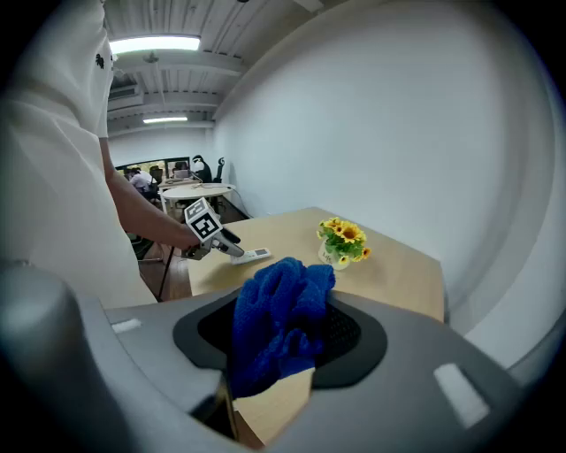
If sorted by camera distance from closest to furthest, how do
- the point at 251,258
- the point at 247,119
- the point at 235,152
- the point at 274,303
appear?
1. the point at 274,303
2. the point at 251,258
3. the point at 247,119
4. the point at 235,152

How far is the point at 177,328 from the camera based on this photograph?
1.67 inches

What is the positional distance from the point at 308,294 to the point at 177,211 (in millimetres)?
3263

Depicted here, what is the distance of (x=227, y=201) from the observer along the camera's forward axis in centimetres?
314.6

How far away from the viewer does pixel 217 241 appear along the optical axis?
334 millimetres

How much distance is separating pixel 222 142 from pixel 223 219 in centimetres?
191.3

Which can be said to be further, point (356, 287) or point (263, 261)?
point (263, 261)

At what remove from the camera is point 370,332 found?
0.046 m

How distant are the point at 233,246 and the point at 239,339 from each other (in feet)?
1.076

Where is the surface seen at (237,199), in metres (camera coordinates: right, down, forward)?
(-0.941, -0.490, 2.611)

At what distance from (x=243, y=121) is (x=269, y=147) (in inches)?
36.47

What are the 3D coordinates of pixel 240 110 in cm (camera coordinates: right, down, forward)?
(-73.6, -191.0, 179.4)

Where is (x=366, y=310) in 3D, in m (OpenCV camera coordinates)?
(0.049, 0.051, 0.063)

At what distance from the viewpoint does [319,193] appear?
107.3 centimetres

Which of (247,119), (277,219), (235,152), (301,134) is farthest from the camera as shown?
(235,152)

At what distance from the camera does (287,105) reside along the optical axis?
105.6cm

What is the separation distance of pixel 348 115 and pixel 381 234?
2.663 feet

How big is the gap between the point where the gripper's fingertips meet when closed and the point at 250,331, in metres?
0.043

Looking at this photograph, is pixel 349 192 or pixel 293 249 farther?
pixel 349 192

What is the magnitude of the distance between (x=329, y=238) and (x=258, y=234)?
0.351 meters

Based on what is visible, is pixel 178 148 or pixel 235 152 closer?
pixel 235 152

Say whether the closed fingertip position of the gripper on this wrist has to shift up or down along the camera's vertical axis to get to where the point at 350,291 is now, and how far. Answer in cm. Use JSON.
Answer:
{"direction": "down", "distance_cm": 15.6}

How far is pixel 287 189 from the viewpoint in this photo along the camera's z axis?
137.0 cm

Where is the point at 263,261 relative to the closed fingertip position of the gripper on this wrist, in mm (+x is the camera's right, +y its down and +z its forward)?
(-68, 84, 363)

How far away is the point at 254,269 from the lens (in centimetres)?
42.6

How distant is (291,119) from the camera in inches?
42.45

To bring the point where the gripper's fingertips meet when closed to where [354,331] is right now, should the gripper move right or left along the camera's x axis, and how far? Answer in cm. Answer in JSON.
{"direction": "right", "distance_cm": 4.4}
